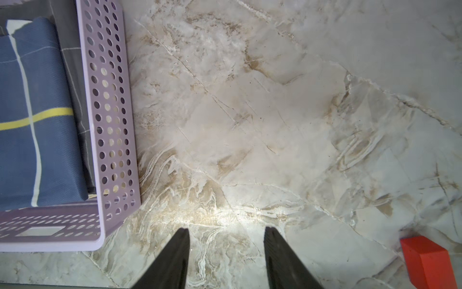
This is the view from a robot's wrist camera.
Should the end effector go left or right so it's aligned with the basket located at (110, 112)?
Left.
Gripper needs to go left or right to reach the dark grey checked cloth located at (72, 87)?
Left, no doubt.
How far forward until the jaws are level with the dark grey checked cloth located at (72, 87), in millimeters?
Approximately 152 millimeters.
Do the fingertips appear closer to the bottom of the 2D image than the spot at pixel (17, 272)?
No.
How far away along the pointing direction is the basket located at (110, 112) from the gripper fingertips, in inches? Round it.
6 inches more.
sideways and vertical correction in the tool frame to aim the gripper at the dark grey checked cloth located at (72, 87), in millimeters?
Shift 202 millimeters to the left and 55 millimeters up.
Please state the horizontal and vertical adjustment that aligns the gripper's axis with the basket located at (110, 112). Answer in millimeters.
To line the gripper up with the basket located at (110, 112) in its own frame, it should move 159 millimeters to the left and 26 millimeters up.
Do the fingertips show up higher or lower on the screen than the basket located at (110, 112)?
In the picture, the fingertips appear lower than the basket located at (110, 112).
